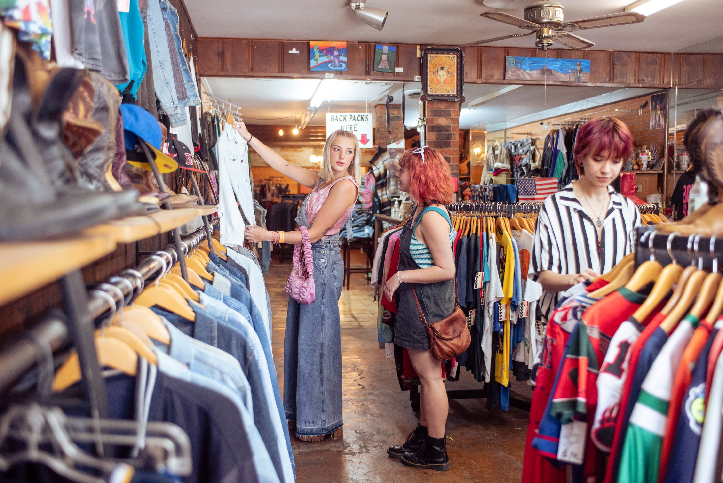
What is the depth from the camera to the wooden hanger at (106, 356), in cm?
82.5
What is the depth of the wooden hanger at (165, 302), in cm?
118.6
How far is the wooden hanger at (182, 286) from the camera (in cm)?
132.2
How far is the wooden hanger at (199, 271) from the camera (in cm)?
175.6
